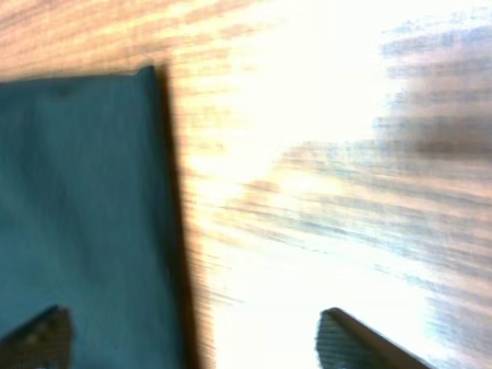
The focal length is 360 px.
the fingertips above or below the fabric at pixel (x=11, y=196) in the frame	below
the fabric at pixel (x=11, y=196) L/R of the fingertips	left
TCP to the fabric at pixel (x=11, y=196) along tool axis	13.7 centimeters
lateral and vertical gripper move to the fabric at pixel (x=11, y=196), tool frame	12.0 centimeters to the left, 2.5 centimeters down
